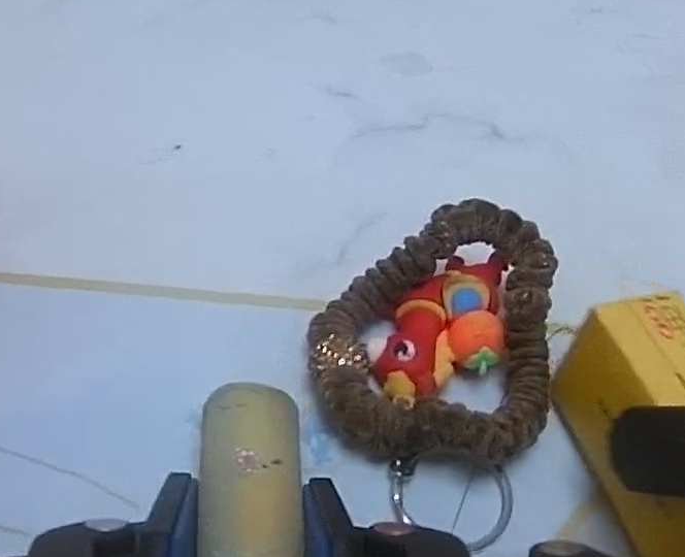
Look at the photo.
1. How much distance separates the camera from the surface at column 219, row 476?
0.138 m
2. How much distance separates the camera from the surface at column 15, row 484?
0.154 m
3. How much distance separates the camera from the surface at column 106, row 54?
0.273 m
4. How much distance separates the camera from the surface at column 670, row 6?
0.363 m
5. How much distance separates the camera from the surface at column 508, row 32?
0.314 m
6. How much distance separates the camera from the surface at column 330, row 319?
0.181 m
